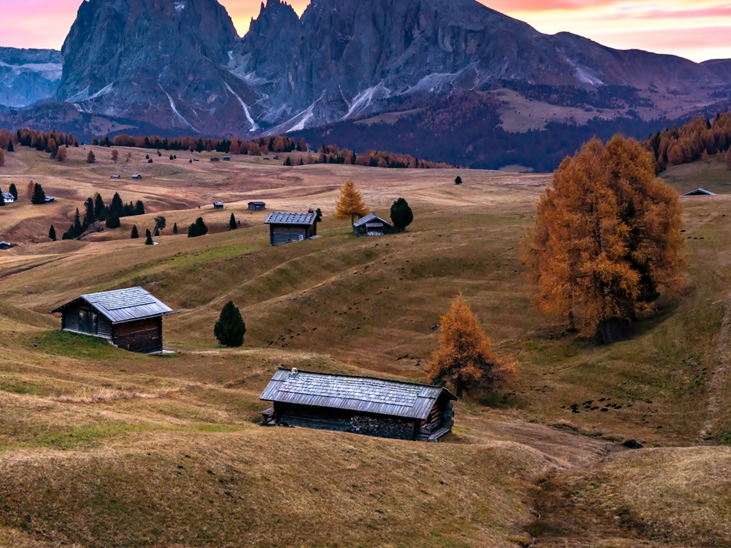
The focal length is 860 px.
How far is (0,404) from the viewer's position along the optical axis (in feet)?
119

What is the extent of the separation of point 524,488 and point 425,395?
874 cm

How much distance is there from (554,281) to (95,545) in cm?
5370

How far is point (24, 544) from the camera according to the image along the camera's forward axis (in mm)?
24904

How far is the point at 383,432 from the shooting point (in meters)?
48.1

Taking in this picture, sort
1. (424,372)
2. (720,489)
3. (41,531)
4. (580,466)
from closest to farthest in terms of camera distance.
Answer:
(41,531) < (720,489) < (580,466) < (424,372)

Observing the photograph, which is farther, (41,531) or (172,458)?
(172,458)

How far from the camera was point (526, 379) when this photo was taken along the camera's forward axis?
67.4m

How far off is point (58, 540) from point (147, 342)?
41.6 metres

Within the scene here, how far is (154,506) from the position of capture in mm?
28668

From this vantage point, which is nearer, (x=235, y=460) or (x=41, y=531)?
(x=41, y=531)

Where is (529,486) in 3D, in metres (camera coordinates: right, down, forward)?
(7.89, 10.18, 41.54)

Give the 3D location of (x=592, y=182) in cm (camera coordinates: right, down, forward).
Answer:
(1956, -787, 7398)

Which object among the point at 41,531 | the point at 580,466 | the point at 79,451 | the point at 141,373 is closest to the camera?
the point at 41,531

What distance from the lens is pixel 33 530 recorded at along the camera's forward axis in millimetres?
25825

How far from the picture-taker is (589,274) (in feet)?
236

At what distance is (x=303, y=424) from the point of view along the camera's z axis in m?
48.8

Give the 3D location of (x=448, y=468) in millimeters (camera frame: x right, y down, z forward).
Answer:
(3810, 8925, 39777)

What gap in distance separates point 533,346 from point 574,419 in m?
16.3

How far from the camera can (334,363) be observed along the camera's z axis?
64649 millimetres

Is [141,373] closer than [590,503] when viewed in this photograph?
No

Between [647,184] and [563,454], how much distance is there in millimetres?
33000

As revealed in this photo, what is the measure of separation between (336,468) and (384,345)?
140 ft
